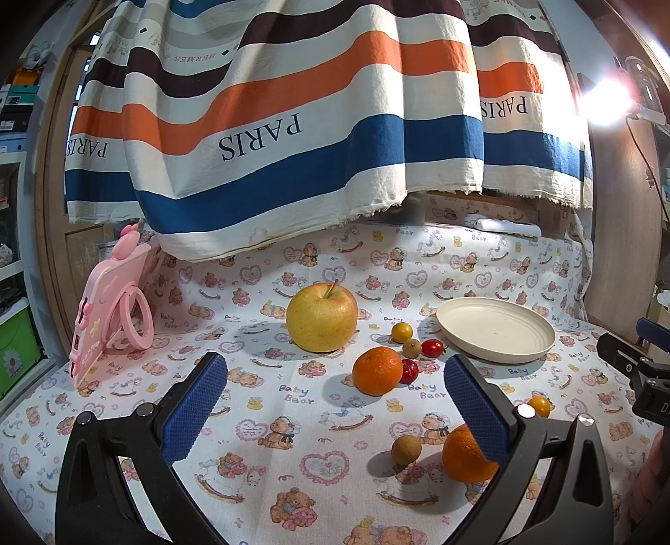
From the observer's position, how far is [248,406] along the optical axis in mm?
213

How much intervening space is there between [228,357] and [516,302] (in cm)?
51.3

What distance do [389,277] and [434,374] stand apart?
0.585ft

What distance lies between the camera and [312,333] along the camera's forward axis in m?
0.286

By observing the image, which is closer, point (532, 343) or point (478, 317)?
point (532, 343)

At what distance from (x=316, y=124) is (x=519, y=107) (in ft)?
1.151

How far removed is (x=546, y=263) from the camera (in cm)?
38.2

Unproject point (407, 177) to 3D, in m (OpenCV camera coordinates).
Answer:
(0.104, -0.144, 0.330)

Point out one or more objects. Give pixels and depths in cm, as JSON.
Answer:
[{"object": "yellow tomato", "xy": [402, 332], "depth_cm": 31.9}, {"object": "orange", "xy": [377, 370], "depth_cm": 22.0}, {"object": "red cherry tomato", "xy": [409, 371], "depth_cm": 24.4}, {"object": "yellow apple", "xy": [321, 317], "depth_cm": 28.4}, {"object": "longan", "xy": [405, 450], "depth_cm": 14.5}]

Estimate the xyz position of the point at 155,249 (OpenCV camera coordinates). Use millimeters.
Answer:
(-281, -48, 333)

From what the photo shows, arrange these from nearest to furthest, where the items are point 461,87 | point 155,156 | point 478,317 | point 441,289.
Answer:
point 461,87
point 155,156
point 478,317
point 441,289

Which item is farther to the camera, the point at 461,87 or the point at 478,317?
the point at 478,317

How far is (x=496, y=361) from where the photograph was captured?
0.249 m

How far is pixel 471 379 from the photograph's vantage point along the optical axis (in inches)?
3.28

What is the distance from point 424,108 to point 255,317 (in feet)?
1.371

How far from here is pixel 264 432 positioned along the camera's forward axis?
0.184 metres

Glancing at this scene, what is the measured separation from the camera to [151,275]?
39.5 centimetres

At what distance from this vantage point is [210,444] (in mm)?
161
